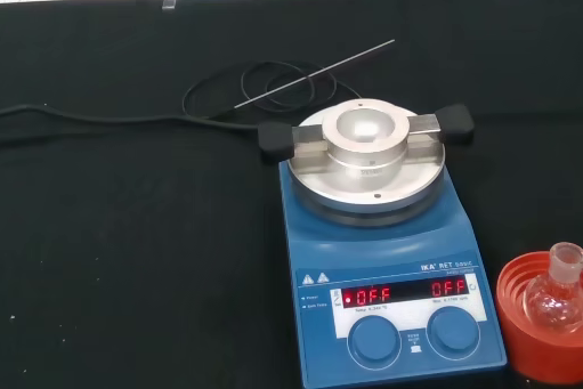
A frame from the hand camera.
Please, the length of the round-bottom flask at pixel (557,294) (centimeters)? Around 7.0 cm.
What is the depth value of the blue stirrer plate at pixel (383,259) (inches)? Around 22.6 in.
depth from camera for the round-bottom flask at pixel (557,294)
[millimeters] Around 541 mm.
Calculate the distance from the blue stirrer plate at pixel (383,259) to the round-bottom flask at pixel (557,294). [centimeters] Around 13.6 cm.
